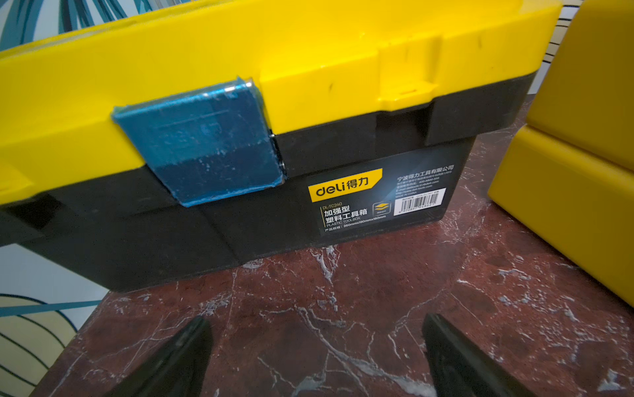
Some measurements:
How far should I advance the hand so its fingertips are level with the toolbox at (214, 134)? Approx. 4.7 cm
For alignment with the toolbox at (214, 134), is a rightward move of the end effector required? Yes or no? No
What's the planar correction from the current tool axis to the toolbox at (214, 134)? Left: 5.0 cm and up: 6.5 cm
